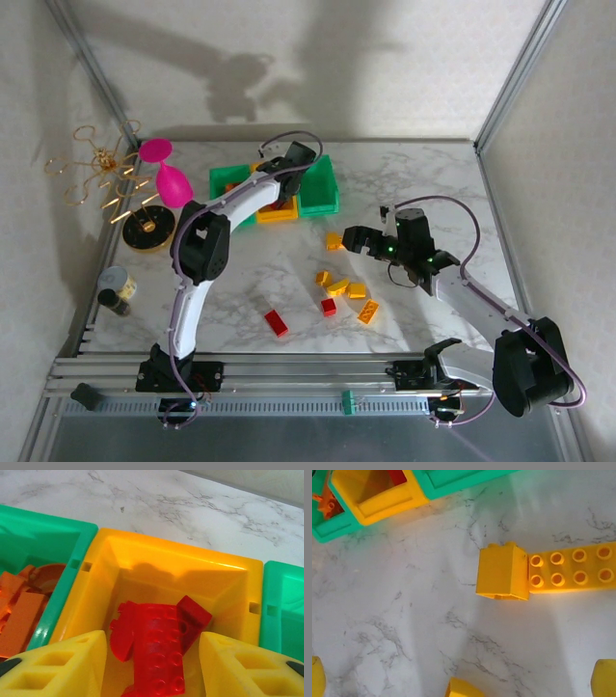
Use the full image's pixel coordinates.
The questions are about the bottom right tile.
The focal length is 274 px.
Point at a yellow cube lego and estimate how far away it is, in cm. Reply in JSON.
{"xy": [502, 572], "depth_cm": 20.7}
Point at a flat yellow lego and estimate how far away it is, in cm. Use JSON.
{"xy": [576, 568], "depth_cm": 19.4}
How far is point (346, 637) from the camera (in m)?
0.37
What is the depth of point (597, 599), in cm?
19.0
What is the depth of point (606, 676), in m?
0.09
